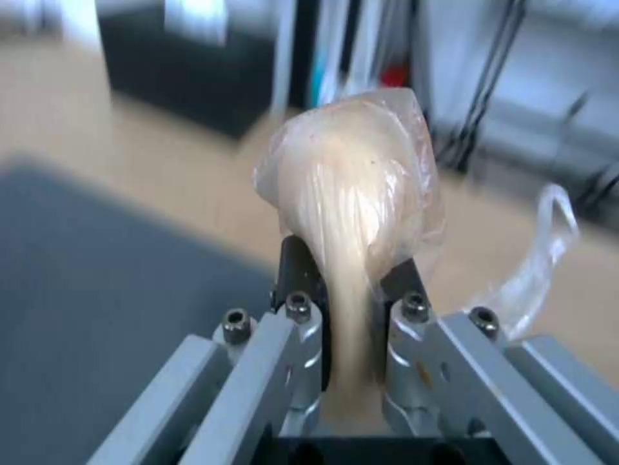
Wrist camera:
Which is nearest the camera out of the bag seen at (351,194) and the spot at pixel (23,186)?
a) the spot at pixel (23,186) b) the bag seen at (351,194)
b

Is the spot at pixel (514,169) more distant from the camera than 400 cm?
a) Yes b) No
b

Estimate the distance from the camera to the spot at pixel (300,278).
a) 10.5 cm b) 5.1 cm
a

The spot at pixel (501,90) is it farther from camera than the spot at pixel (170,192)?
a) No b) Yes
b

